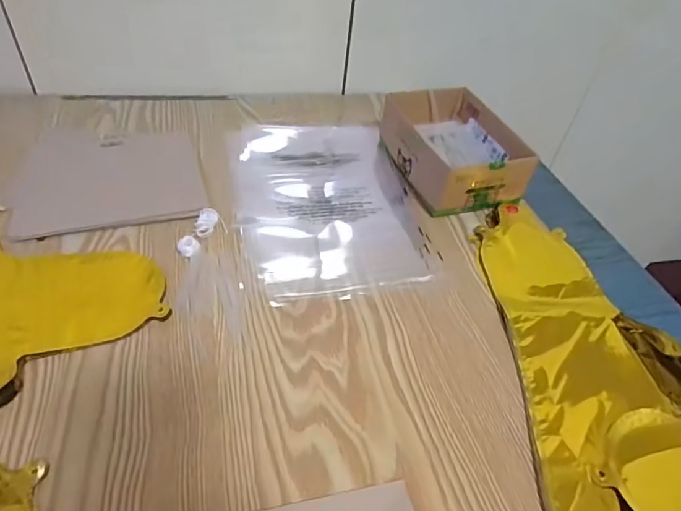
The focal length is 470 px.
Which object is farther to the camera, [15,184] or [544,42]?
[544,42]

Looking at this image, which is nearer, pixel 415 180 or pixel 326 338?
pixel 326 338

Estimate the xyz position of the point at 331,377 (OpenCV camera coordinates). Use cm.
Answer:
(-0.8, 10.4, 40.2)

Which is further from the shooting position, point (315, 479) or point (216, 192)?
point (216, 192)

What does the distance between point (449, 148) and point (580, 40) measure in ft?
1.52

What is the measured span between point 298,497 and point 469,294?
260mm

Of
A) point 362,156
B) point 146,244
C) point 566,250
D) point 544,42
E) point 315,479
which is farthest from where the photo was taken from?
point 544,42

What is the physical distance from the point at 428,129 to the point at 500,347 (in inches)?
13.91

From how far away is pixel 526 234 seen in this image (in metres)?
0.56

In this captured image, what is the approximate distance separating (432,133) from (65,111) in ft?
1.72

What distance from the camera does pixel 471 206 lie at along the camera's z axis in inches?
22.71

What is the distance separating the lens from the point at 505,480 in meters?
0.35

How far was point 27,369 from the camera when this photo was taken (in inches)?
14.74

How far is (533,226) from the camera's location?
0.57m

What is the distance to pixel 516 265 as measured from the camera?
529 mm

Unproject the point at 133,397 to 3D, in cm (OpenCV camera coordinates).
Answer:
(-16.6, 11.4, 37.1)

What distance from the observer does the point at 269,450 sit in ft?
1.15

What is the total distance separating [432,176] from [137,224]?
1.118ft

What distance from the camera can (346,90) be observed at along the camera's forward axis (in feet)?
2.63

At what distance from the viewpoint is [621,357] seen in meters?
0.45

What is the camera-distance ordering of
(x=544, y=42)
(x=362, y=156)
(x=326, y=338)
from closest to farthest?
(x=326, y=338), (x=362, y=156), (x=544, y=42)

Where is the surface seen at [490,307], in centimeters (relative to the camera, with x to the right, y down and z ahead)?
(14.9, 5.2, 47.5)

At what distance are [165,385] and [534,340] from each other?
330mm
